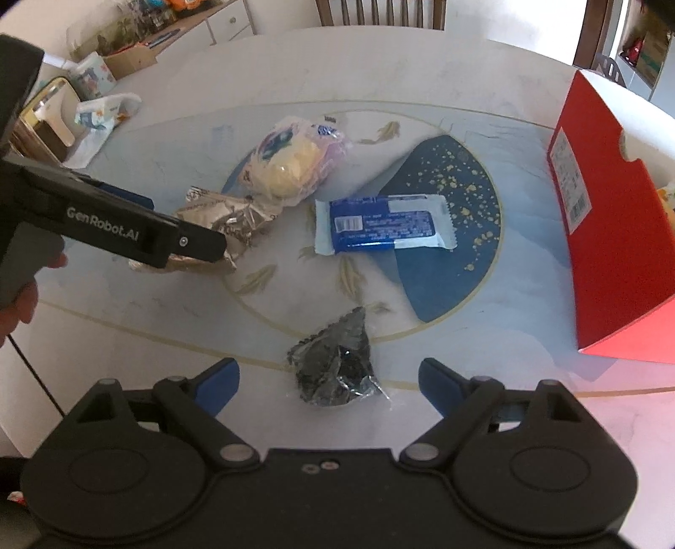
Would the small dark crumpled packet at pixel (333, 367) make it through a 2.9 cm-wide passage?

no

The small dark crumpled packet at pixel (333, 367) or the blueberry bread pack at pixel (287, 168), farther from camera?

the blueberry bread pack

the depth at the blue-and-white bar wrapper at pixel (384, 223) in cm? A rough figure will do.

21 cm

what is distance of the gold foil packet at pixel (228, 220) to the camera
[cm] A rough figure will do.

21 cm

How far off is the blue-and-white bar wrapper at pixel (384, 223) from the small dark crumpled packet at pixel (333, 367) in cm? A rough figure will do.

11 cm

